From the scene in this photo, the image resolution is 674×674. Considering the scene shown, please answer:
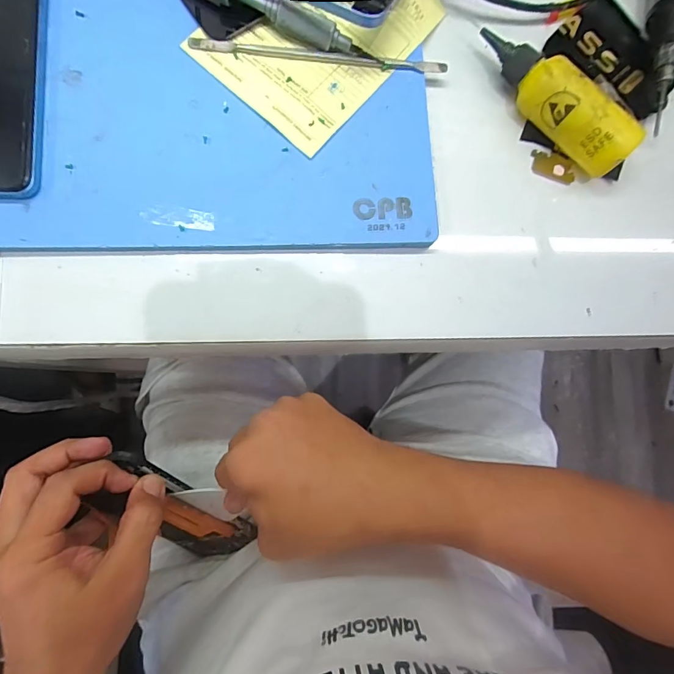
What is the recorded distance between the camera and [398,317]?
259 mm

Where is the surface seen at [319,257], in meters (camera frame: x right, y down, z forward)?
(-0.011, -0.050, 0.256)

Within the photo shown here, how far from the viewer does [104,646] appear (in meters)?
0.232

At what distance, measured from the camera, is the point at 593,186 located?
11.48 inches

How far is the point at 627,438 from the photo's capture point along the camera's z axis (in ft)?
3.640

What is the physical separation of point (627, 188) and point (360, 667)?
1.161ft

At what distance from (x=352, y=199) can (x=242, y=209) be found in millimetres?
67

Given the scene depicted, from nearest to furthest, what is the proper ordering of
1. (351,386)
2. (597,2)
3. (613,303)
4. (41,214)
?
(41,214), (613,303), (597,2), (351,386)

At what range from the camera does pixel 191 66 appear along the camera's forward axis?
251 millimetres

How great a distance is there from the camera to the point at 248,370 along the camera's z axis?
431 mm

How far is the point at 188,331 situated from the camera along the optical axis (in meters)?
0.239

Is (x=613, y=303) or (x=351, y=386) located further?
(x=351, y=386)

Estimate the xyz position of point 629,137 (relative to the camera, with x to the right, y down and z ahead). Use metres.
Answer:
(0.182, -0.125, 0.254)

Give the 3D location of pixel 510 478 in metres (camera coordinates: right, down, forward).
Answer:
(0.106, 0.087, 0.250)

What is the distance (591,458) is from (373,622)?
1.082 m

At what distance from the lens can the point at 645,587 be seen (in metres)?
0.228

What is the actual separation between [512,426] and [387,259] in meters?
0.277

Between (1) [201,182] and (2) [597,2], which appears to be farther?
(2) [597,2]

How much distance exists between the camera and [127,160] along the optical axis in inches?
9.47

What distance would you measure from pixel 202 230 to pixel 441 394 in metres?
0.335

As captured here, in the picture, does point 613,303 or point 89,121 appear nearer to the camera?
point 89,121

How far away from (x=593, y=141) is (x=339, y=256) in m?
0.178

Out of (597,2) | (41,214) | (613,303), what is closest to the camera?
(41,214)
